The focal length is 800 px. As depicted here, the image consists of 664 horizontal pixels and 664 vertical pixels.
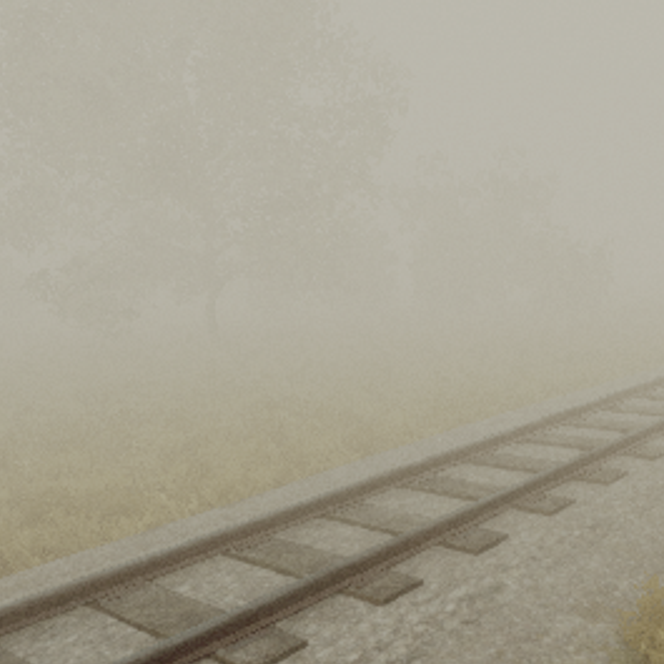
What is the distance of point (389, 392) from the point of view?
17.2 m

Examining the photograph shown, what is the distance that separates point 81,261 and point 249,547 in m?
23.0

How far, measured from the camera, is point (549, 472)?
8.41 m

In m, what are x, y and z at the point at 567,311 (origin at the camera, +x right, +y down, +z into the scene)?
(9.91, -0.81, 32.59)

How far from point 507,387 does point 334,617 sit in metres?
12.0

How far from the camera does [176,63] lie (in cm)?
2929

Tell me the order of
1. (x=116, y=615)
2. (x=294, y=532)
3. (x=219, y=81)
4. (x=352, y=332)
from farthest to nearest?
(x=352, y=332)
(x=219, y=81)
(x=294, y=532)
(x=116, y=615)

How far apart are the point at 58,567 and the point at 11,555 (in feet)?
3.98

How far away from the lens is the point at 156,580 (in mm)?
7079

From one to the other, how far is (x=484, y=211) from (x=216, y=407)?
91.3 ft

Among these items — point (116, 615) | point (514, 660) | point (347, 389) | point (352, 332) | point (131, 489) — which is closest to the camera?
point (514, 660)

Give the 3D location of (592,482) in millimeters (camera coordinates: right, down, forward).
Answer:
(2952, 1708, 8604)

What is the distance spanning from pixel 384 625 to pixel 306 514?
251 centimetres

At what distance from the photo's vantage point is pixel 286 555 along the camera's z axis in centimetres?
718

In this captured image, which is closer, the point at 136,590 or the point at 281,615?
the point at 281,615

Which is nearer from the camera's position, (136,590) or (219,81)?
(136,590)

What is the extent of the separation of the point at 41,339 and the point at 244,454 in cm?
2485

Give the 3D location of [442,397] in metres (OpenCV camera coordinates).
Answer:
(2.32, 1.37, 16.34)

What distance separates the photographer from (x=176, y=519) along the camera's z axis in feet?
32.6

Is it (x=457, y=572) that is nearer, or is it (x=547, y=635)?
(x=547, y=635)

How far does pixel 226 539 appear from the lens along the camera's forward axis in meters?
7.51
